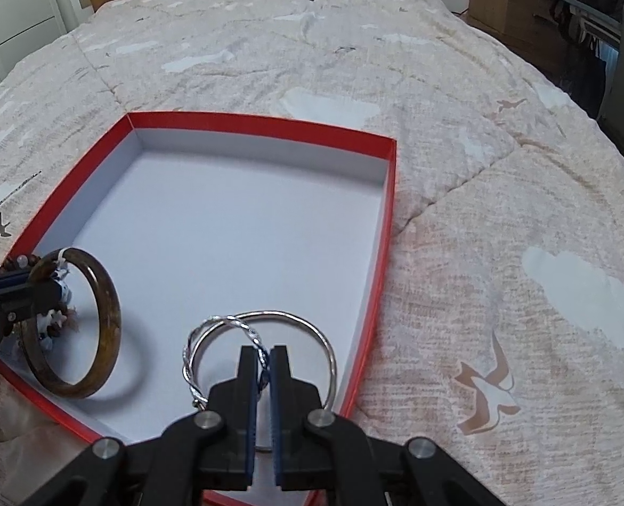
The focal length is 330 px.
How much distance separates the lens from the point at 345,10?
611 mm

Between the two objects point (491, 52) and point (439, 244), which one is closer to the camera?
point (439, 244)

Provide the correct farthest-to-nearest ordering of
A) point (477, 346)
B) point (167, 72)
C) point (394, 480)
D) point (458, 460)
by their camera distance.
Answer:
point (167, 72) > point (477, 346) > point (458, 460) > point (394, 480)

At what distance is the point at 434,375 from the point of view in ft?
0.451

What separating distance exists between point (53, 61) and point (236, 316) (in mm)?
1035

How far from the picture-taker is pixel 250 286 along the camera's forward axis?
6.72 inches

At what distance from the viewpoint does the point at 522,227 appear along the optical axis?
0.631 feet

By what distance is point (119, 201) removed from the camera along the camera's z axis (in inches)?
8.21

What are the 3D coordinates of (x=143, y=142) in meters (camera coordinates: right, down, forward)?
(-0.134, -0.093, 0.232)

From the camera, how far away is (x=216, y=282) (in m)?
0.172

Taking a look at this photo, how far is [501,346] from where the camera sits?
0.143 metres

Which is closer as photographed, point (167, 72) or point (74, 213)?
point (74, 213)

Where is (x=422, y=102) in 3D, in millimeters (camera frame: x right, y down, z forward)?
(115, -150, 291)

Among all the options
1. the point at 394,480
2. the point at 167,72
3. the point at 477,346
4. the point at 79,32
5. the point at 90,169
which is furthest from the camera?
the point at 79,32

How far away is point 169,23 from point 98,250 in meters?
0.805

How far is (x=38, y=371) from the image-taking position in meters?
0.115

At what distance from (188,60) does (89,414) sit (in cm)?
48.5

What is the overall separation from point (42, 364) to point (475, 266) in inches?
9.63

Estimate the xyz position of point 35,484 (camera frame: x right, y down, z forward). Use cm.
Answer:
(-13.4, 11.8, 8.7)

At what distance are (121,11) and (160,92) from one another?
1.092 m

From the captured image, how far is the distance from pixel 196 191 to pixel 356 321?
13.7 centimetres

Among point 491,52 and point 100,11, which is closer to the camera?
point 491,52

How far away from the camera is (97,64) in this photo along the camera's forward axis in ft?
1.592
